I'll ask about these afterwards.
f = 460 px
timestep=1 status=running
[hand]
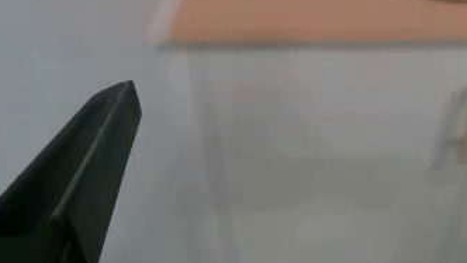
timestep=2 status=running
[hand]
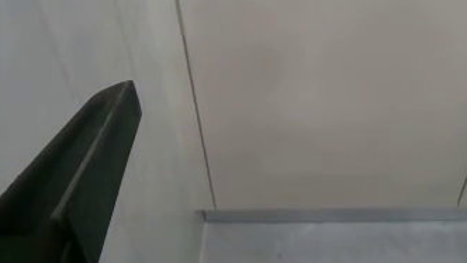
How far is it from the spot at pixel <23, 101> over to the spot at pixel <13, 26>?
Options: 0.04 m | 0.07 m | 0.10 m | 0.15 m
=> 0.04 m
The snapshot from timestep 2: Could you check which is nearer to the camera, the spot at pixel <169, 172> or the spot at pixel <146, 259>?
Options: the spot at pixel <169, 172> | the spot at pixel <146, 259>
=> the spot at pixel <146, 259>
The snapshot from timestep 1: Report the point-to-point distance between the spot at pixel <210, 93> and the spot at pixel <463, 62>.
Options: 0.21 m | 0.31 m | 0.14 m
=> 0.31 m
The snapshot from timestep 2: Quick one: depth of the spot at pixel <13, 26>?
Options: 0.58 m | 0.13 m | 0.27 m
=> 0.27 m
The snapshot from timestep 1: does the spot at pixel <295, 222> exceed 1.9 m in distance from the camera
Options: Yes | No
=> No
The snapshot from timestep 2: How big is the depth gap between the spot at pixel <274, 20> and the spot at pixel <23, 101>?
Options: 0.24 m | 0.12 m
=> 0.24 m
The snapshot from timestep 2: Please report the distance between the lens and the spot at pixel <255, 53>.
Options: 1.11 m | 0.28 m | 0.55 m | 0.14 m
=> 0.55 m
